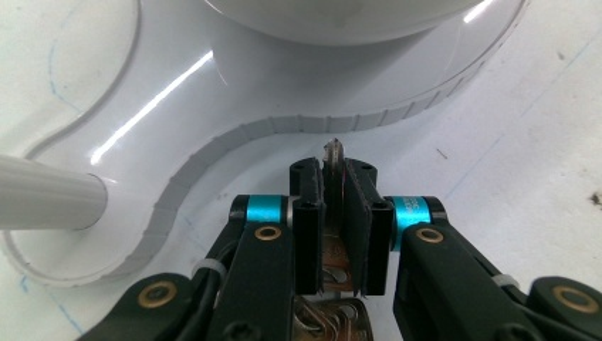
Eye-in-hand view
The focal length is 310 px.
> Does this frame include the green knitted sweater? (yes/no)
no
> Can you tell how far the point at [349, 90] is from the camera? Roughly is fine.
11cm
